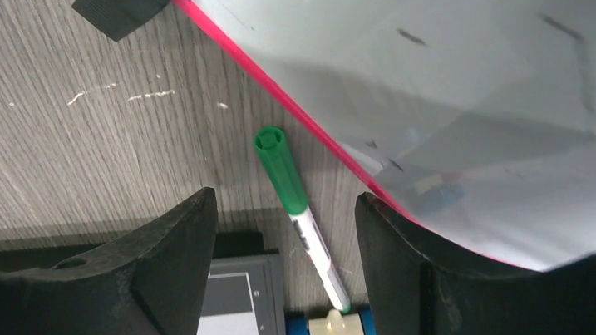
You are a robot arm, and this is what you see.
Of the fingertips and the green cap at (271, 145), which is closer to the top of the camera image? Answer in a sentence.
The green cap at (271, 145) is closer to the top edge than the fingertips.
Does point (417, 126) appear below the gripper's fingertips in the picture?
No.
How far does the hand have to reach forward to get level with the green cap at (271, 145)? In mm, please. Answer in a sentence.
The along-axis distance from the fingertips to the green cap at (271, 145) works out to 9 mm.
